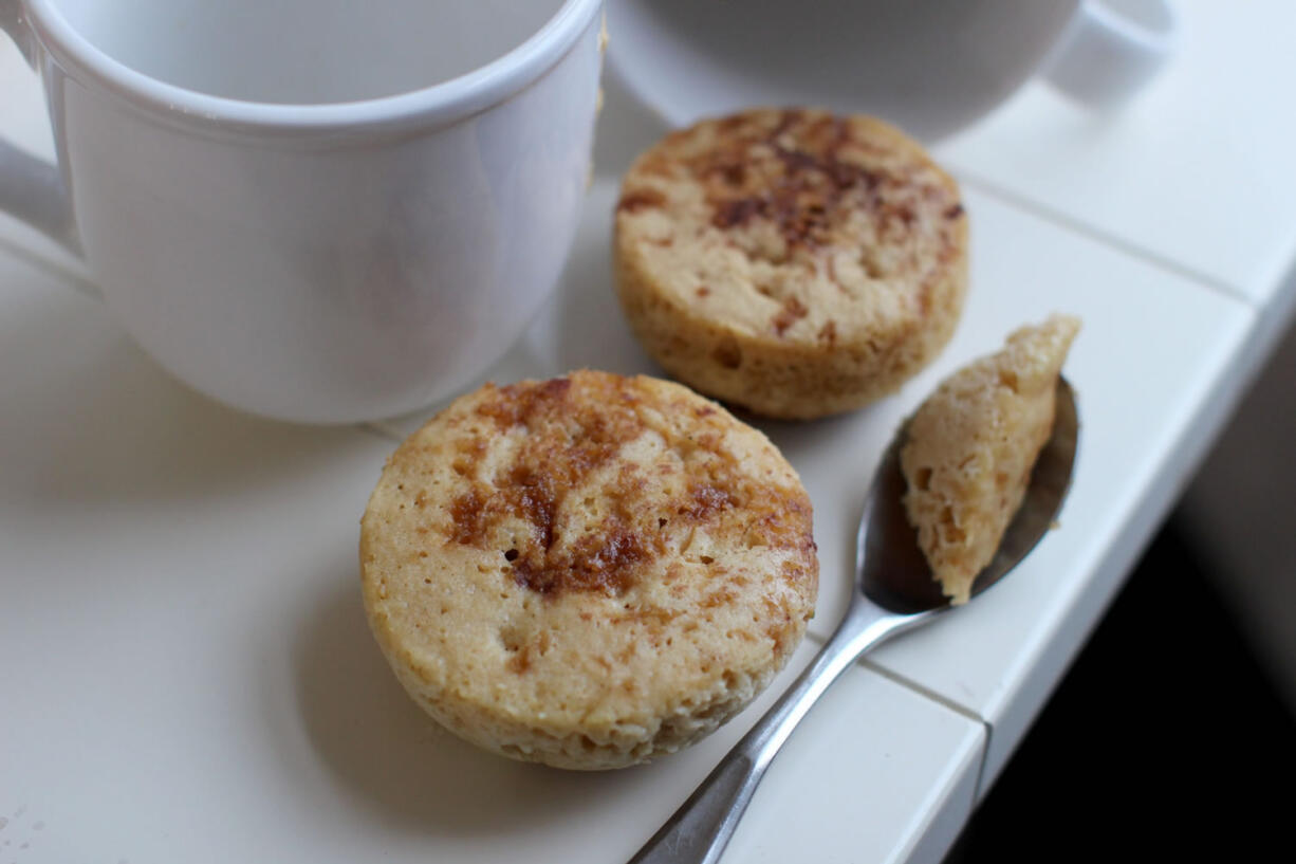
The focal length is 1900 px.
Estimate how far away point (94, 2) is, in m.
0.317
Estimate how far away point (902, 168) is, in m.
0.363
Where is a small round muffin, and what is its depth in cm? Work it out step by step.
Location: (586, 566)
Edges: (365, 573), (815, 562)
Apparent size = sqrt((815 - 365)^2 + (573 - 562)^2) = 450 px
Actual size ≈ 7.0 cm
Distance from the camera = focal length * actual size / apparent size = 1900 * 7.0 / 450 = 29.6 cm
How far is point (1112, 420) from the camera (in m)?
0.355
